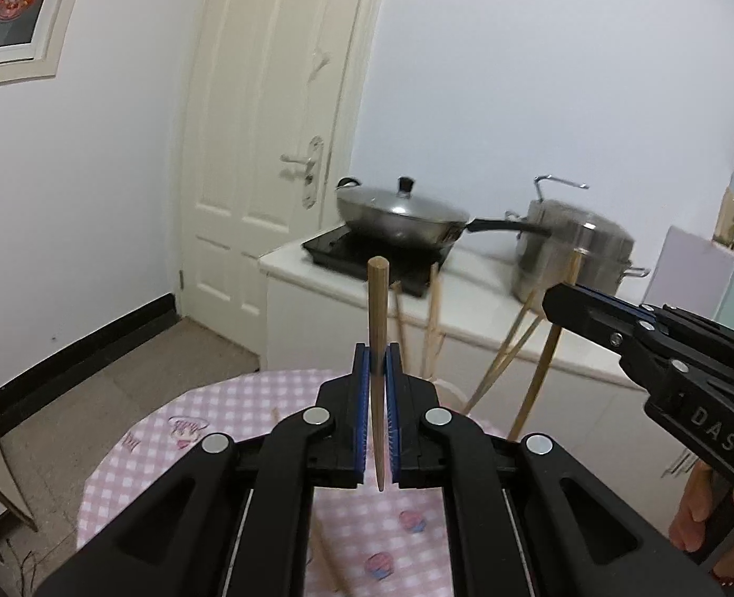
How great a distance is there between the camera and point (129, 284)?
1.32m

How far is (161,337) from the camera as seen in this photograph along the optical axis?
145.8 centimetres

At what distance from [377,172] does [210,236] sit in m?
0.86

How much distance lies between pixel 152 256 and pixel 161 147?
554 millimetres

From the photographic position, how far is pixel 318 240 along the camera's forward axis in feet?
2.32

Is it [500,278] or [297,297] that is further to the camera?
[500,278]

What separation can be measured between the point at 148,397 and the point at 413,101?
4.916 ft

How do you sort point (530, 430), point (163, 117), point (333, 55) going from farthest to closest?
point (163, 117), point (333, 55), point (530, 430)

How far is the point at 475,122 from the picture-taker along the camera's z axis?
32.02 inches

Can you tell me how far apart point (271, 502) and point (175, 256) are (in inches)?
69.63

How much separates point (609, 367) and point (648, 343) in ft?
1.82

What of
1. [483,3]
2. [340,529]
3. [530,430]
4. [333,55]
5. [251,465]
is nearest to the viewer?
[251,465]

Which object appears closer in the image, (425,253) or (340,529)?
(340,529)

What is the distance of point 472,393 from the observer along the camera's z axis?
583mm

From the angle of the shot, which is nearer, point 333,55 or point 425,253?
point 425,253

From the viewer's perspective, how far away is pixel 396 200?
2.296 ft

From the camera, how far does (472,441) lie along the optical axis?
7.0 cm

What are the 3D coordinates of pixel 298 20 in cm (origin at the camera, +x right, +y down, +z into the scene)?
(-26.3, -99.2, 84.3)

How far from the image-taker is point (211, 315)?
1.56 m

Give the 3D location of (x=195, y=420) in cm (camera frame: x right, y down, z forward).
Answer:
(-21.9, 16.0, 35.7)

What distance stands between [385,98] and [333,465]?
3.415 ft

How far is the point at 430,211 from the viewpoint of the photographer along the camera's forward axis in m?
0.71

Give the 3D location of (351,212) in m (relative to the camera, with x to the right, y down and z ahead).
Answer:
(-0.032, -0.182, 0.678)
